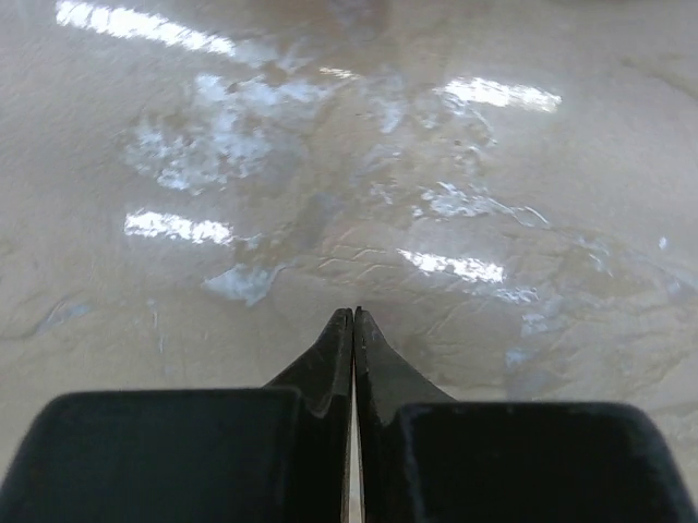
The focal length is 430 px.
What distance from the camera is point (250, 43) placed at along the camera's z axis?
13.4 centimetres

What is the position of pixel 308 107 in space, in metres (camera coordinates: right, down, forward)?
(-0.016, -0.053, 0.141)

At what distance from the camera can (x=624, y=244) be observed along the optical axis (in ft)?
0.528

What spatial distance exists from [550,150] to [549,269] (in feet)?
0.145

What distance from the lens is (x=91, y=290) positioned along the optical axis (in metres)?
0.156

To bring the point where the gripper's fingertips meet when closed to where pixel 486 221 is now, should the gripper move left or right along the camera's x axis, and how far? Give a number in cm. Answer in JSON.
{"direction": "right", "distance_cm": 4.8}

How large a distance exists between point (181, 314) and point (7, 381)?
7.7 centimetres

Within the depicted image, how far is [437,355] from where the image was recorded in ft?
0.564

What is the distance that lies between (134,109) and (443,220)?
11.0 cm

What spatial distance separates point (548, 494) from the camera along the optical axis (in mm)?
29

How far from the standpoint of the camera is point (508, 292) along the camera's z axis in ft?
0.541

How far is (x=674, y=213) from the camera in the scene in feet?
0.519

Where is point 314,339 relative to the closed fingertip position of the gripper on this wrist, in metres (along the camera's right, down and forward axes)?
(-0.015, 0.010, 0.018)

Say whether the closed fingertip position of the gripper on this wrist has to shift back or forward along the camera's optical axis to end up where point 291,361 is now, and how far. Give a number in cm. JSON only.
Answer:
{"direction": "forward", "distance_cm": 2.0}

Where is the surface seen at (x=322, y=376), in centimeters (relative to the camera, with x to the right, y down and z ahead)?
(-0.7, 2.2, 8.7)

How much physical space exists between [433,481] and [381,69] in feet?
0.439

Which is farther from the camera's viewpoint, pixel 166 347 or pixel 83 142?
pixel 166 347

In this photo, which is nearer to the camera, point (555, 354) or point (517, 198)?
point (517, 198)

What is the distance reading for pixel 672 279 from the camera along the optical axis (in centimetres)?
16.7

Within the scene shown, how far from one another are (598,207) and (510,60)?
0.203ft

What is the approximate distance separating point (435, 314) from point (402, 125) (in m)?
0.071

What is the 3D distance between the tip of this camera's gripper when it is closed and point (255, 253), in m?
0.043

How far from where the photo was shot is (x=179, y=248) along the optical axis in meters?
0.153

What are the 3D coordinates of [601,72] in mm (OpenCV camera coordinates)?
(81, -65, 141)
